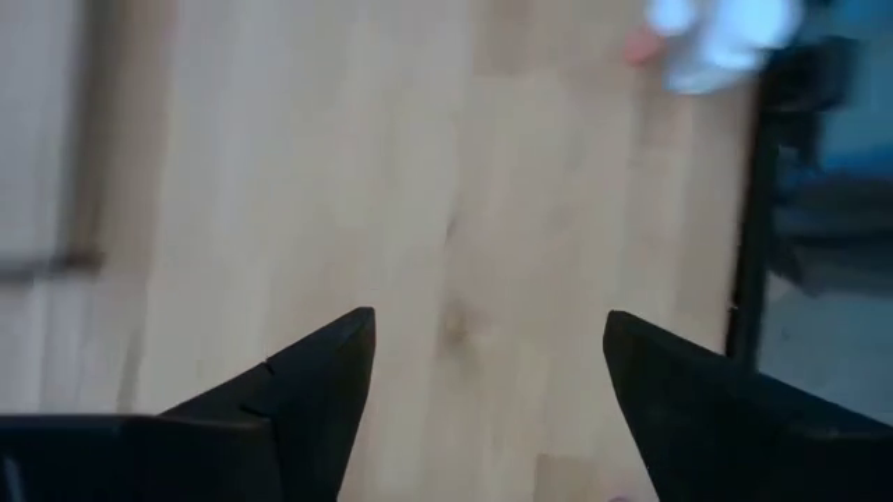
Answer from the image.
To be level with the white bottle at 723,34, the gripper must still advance 233 mm.
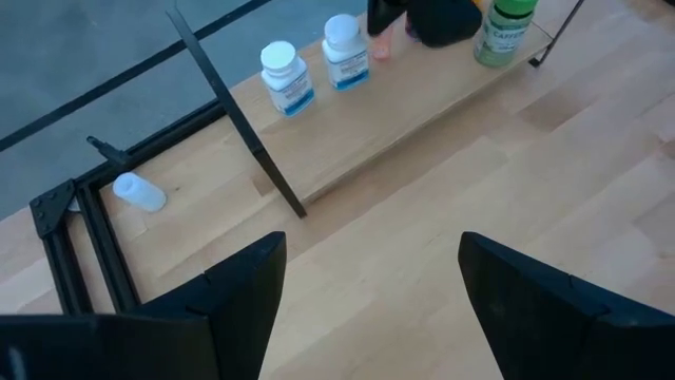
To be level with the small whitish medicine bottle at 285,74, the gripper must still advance 298 mm.
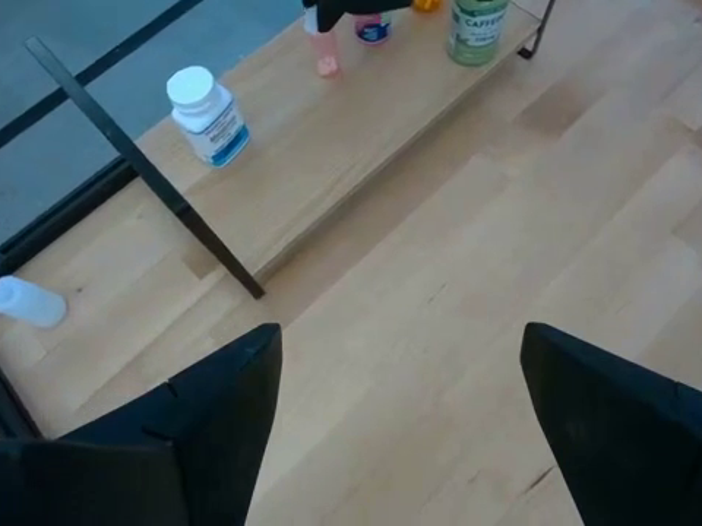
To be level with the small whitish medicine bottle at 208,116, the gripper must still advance 317 mm.
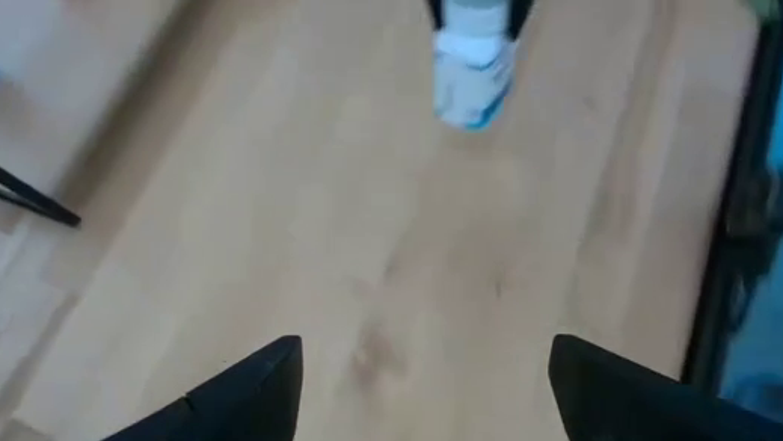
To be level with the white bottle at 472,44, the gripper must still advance 199 mm.
